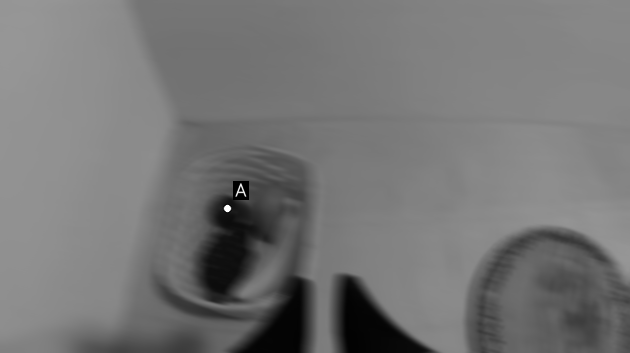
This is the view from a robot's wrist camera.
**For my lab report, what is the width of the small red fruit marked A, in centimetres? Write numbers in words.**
five centimetres

